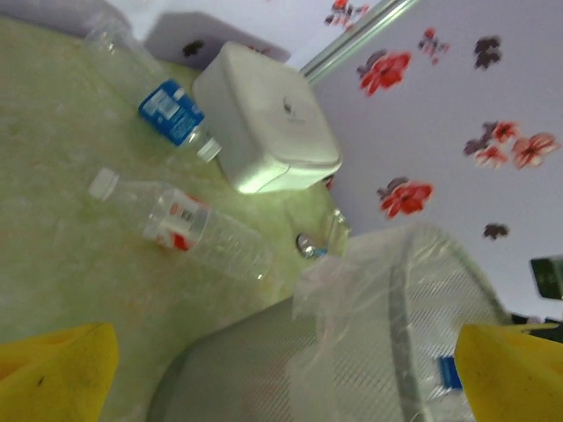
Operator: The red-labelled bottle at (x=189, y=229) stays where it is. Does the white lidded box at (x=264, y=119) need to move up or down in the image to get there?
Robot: Down.
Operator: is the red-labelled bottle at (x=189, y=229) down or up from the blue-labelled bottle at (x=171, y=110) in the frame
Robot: Down.
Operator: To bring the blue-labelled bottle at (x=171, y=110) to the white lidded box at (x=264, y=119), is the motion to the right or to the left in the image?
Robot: Right.
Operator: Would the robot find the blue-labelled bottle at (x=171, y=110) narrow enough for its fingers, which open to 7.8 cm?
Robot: Yes.
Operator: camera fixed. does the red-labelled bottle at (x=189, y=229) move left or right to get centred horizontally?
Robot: Right.
